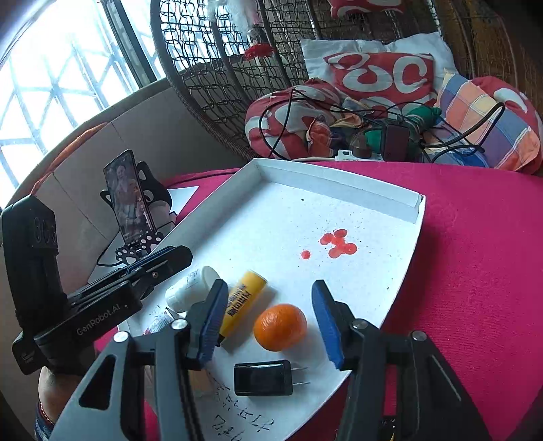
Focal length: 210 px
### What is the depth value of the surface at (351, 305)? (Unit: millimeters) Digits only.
161

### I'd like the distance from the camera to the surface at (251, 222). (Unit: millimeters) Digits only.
276

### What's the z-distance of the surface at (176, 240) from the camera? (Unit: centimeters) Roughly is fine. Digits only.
26

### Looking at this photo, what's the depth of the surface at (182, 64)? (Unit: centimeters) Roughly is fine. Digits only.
35

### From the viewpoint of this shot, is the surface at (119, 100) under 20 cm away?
No.

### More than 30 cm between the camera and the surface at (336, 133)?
Yes.

